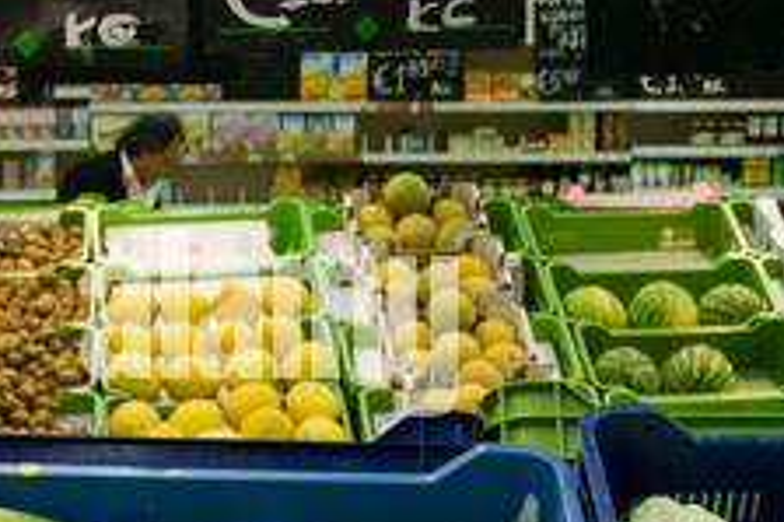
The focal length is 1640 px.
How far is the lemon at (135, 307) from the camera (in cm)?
474.6
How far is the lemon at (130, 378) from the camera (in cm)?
442.6
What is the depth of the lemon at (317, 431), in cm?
412.1
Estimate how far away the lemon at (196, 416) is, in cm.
420.3
